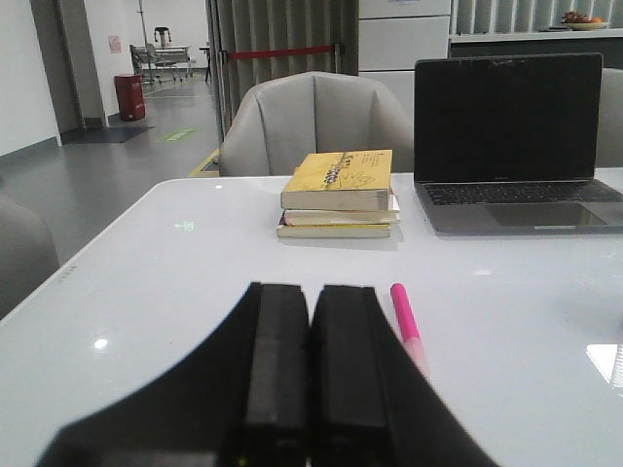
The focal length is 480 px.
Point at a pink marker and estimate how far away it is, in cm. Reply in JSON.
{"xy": [410, 333], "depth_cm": 41.9}
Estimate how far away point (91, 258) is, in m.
0.623
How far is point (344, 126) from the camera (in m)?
1.182
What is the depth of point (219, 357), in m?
0.086
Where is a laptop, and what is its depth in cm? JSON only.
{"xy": [504, 126], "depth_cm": 80.6}
